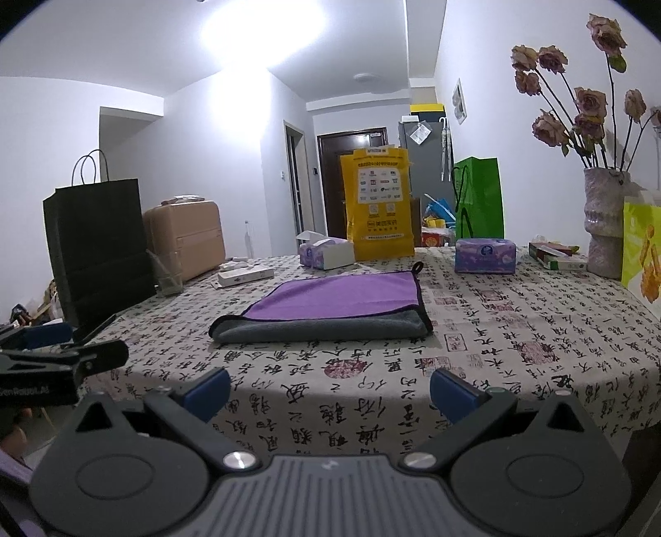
From the lens, the spot at pixel (508, 142) is about 123.1cm away.
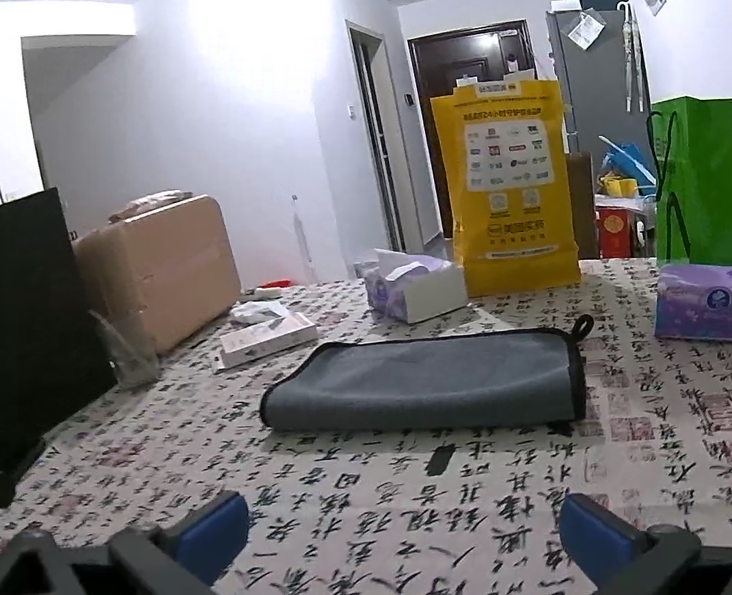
From the lens, the spot at pixel (286, 215) is about 320.0cm away.
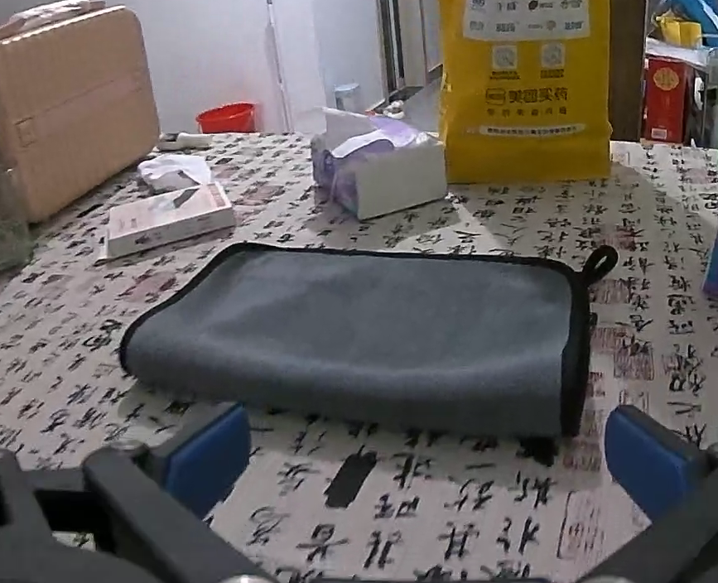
From the lens, the spot at pixel (689, 551) is about 5.9cm away.
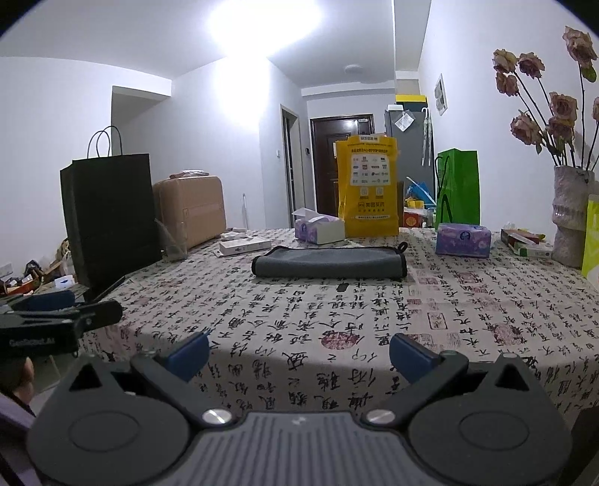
From the lens, the spot at pixel (241, 58) is about 264.6cm away.
